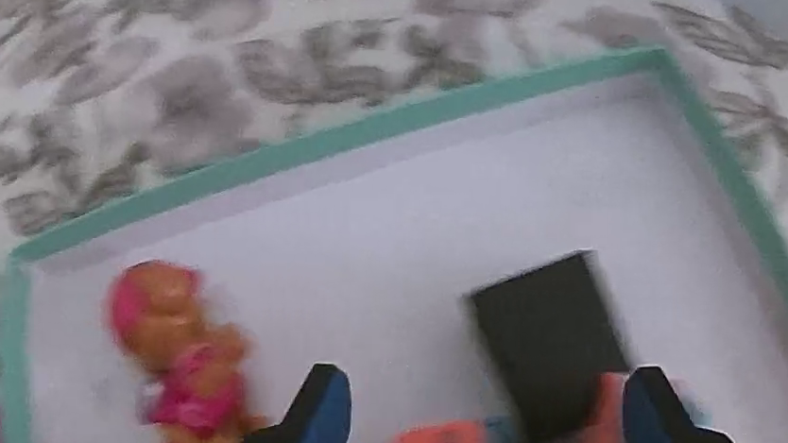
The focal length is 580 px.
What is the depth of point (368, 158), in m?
0.22
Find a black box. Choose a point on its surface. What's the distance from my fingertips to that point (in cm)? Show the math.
Where the fingertips would meet: at (486, 384), depth ~ 12.9 cm
Black box: at (546, 323), depth ~ 16.9 cm
Ahead = object depth - fingertip depth = 16.9 - 12.9 = 4.0 cm
Right of the fingertips ~ 1.8 cm
Down from the fingertips ~ -0.7 cm
Total distance = sqrt(ahead**2 + right**2 + down**2) = sqrt(4.0**2 + 1.8**2 + (-0.7)**2) = 4.4 cm
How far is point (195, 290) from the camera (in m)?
0.18
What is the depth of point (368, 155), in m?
0.22
